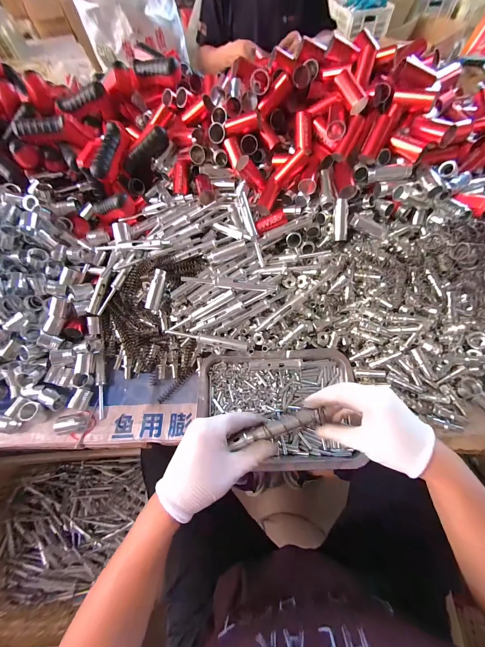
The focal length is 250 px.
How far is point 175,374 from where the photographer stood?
1.451 ft

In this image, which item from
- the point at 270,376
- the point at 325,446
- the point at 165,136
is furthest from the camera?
the point at 165,136

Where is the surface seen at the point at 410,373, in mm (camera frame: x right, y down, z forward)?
(277, 83, 405)

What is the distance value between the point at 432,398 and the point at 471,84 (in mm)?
976

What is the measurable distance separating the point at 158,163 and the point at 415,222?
51.3 centimetres

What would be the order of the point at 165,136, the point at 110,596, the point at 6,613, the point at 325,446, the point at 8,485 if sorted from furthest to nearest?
the point at 8,485
the point at 6,613
the point at 165,136
the point at 325,446
the point at 110,596

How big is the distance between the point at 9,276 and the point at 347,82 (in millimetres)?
650

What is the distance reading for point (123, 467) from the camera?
0.76 m

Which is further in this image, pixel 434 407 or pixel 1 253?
pixel 1 253

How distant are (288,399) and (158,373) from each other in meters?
0.23

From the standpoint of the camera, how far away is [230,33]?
1.02 metres

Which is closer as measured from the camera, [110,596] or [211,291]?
[110,596]

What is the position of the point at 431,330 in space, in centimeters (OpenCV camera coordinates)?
(31.8, 1.3, 41.4)

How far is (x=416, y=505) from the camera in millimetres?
385

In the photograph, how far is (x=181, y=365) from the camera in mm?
447

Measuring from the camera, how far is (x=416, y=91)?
40.9 centimetres

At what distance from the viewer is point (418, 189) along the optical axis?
0.43 m

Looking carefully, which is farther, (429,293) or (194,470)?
(429,293)

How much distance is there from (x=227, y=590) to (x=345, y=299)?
19.49 inches

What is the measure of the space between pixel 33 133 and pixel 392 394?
746mm

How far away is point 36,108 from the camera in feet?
1.71

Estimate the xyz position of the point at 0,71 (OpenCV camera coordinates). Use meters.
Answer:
(-0.547, -0.569, 0.555)

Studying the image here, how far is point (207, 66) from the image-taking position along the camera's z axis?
1.04 metres
